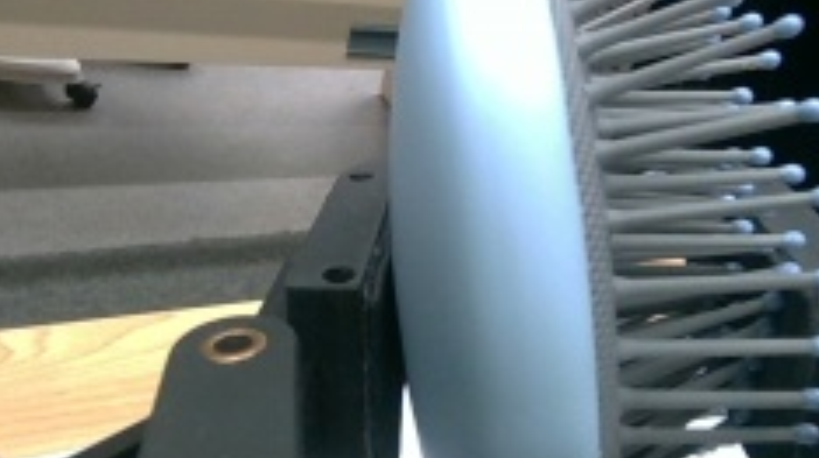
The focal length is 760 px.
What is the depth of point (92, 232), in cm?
136.3
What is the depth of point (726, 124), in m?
0.089
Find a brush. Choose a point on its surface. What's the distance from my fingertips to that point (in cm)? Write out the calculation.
Where the fingertips would meet: pixel (542, 224), depth ~ 11.4 cm
Brush: pixel (596, 270), depth ~ 7.1 cm
Ahead = object depth - fingertip depth = 7.1 - 11.4 = -4.3 cm
Right of the fingertips ~ 0.2 cm
Down from the fingertips ~ 0.2 cm
Straight-line distance = sqrt(ahead**2 + right**2 + down**2) = sqrt((-4.3)**2 + 0.2**2 + 0.2**2) = 4.3 cm
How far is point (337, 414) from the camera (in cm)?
7.9
